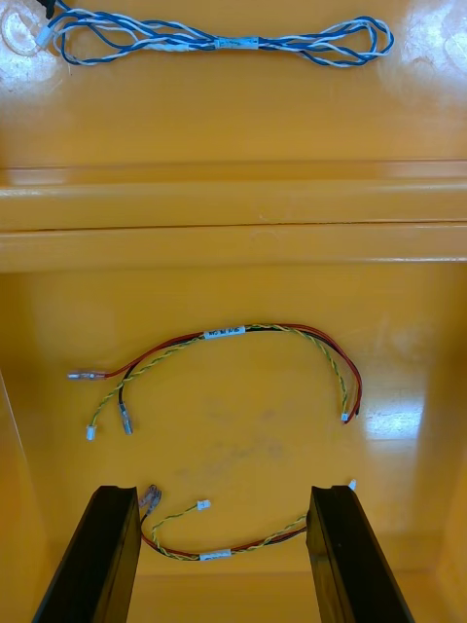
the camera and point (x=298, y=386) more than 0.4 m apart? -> Nope.
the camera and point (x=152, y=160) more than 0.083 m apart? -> Yep.
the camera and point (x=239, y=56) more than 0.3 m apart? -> Nope.
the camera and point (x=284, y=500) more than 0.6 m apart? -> Nope.
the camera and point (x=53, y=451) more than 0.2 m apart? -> Yep.
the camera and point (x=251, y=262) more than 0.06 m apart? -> Yep.
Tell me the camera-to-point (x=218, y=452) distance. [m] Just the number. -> 0.255
